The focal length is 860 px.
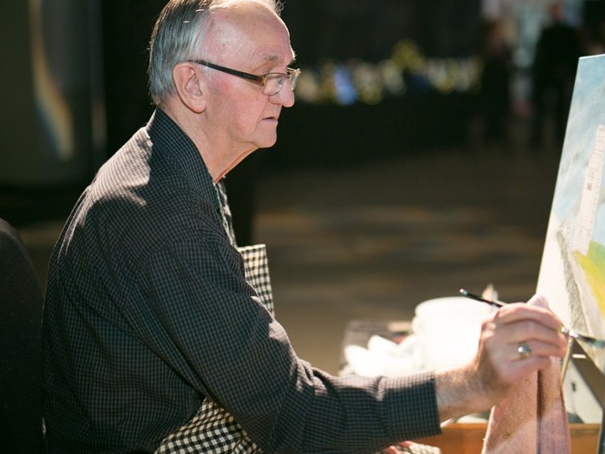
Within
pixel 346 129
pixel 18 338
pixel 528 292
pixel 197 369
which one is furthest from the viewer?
pixel 346 129

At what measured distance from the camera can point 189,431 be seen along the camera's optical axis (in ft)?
4.39

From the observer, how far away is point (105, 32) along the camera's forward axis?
9.97 ft

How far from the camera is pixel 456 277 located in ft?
15.0

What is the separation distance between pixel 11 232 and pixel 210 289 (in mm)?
592

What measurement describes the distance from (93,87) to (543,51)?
5319mm

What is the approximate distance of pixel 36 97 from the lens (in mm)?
6528

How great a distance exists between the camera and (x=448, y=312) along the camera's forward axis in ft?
6.31

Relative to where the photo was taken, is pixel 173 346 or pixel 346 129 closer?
pixel 173 346

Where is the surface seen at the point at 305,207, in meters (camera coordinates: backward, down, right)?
(-6.80, -0.16, 0.03)

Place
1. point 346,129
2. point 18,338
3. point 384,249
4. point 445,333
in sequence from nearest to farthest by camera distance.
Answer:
point 18,338, point 445,333, point 384,249, point 346,129

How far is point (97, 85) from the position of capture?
273 inches

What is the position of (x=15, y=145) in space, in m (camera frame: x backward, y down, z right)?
(-6.71, -0.63, -2.23)

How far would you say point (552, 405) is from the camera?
133 cm

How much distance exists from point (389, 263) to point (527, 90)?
12.5 m

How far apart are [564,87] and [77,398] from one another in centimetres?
928

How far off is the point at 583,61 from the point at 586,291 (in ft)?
1.48

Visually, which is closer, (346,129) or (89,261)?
(89,261)

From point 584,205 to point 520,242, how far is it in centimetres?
420

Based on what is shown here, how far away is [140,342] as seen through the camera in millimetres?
1260

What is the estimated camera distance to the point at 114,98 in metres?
2.88

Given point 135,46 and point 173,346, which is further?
point 135,46

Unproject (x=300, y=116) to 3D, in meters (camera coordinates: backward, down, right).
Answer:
(-8.83, -1.14, -0.02)
